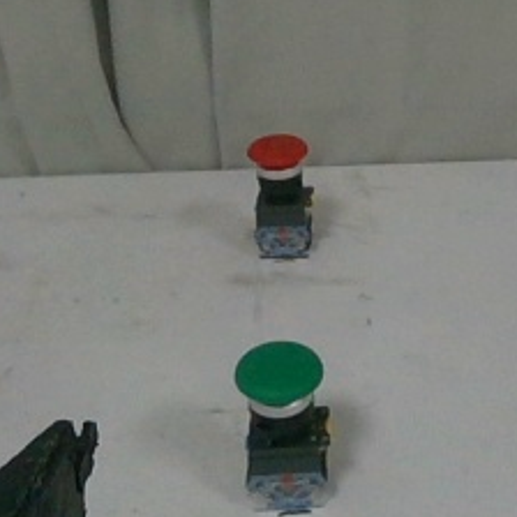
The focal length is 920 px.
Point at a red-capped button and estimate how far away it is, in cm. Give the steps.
Location: (273, 151)
Endpoints: (248, 152), (305, 152)
Span in pixels = 305 - 248 = 57 px
Real span ≈ 3.7 cm
Depth = focal length · real span / span in pixels = 920 · 3.7 / 57 = 59.7 cm
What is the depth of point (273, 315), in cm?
56.1
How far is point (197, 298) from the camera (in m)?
0.577
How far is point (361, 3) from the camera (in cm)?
63.1
